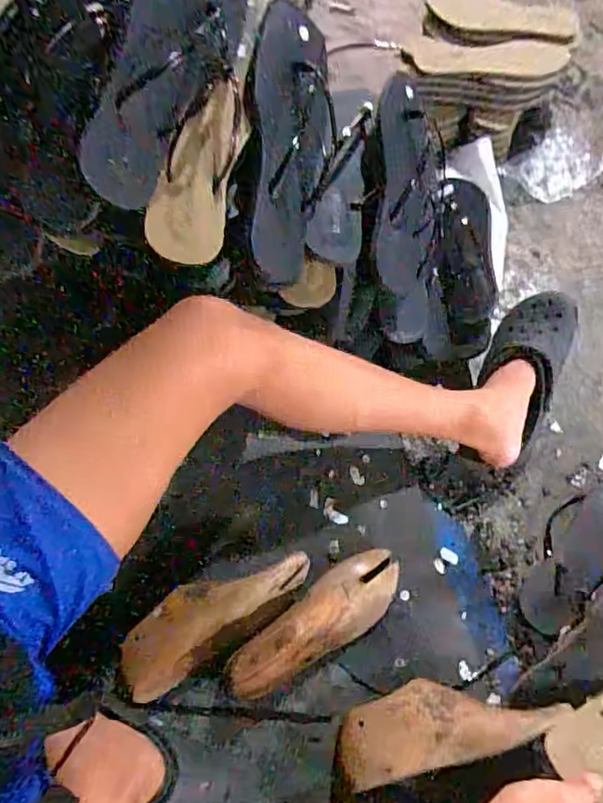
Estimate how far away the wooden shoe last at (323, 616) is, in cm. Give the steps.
Endpoints: (234, 696), (396, 562)
Physical size ~ 23.9 cm
Size in the image = sqrt((396 - 234)**2 + (696 - 562)**2) = 210 px
Focal length ~ 570 px
Distance from the camera = focal length * physical size / size in the image = 570 * 23.9 / 210 = 64.9 cm
